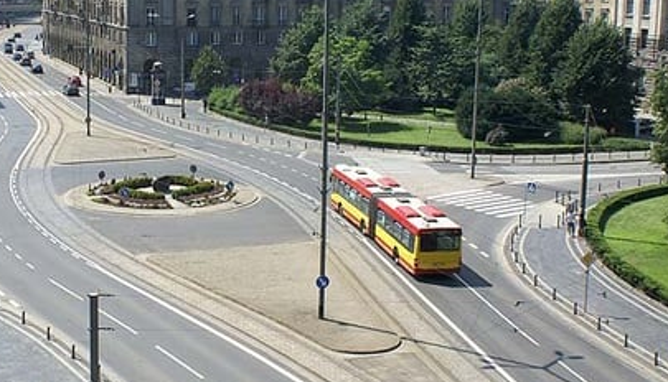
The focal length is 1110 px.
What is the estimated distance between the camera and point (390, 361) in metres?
42.1

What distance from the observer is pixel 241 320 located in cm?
4580

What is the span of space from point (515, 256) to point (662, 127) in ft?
32.6

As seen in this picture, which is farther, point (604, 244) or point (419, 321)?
point (604, 244)

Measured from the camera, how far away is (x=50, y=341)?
138ft

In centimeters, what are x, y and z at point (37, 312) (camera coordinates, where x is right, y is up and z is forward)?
(-1256, -516, 4604)

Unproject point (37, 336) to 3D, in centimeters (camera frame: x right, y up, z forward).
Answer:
(-1166, -577, 4275)

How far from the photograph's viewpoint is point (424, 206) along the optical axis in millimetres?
56209

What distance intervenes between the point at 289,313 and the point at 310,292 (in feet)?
11.9

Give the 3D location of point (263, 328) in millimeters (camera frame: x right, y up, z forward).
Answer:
(-2874, -5565, 44883)

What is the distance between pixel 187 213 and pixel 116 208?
4.47 metres

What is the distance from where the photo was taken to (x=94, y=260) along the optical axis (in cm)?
5424

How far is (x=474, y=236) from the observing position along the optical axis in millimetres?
62421

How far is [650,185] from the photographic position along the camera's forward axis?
3014 inches

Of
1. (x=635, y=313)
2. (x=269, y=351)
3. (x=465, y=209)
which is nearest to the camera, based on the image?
(x=269, y=351)

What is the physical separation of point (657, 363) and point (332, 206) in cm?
2761

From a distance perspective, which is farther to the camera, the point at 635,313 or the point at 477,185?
the point at 477,185

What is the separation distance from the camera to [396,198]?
5796cm

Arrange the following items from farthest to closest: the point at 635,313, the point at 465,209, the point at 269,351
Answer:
the point at 465,209 → the point at 635,313 → the point at 269,351

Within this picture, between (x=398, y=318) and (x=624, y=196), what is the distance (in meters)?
28.6

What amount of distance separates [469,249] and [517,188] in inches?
690

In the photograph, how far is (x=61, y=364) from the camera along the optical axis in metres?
39.7

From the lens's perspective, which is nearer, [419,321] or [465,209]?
[419,321]
